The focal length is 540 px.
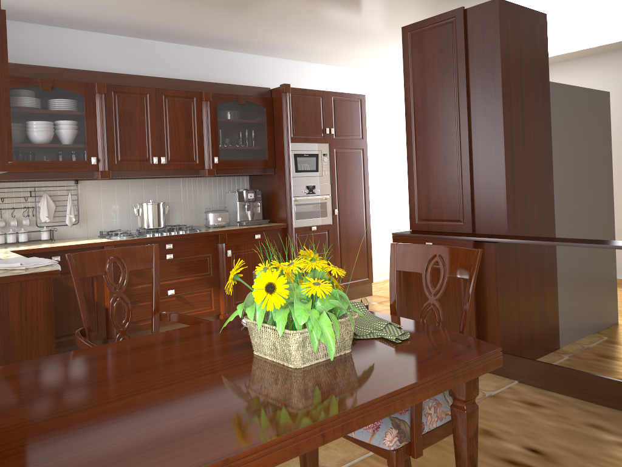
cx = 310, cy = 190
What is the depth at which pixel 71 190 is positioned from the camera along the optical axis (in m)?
4.15

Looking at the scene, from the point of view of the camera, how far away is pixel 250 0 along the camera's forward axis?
3747 mm

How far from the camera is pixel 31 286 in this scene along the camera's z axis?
92.1 inches

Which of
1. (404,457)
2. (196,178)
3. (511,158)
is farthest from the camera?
(196,178)

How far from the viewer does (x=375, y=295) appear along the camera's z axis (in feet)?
17.8

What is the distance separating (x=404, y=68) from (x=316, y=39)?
1.38 m

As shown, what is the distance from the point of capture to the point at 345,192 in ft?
17.1

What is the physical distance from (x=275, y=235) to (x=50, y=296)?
8.01ft

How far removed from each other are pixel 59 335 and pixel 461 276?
3.00 metres

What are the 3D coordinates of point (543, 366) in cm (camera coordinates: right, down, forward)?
(124, 94, 287)

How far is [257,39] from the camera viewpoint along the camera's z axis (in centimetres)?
472

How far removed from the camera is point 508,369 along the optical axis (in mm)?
3034

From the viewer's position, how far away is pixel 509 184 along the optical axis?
318 centimetres

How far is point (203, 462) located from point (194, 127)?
12.4ft

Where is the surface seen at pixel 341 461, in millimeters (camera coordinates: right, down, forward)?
(124, 1114, 2211)

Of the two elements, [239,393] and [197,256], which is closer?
[239,393]

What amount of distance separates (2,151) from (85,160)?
1.54 metres

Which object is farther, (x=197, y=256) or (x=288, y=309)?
(x=197, y=256)

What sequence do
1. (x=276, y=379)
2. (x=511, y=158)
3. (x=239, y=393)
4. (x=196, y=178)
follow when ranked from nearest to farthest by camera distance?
(x=239, y=393), (x=276, y=379), (x=511, y=158), (x=196, y=178)

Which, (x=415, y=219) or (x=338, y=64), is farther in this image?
(x=338, y=64)

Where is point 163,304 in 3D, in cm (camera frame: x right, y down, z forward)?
(-111, 86, 402)

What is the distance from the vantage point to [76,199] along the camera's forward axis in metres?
4.20

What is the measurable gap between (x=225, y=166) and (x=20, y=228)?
159cm
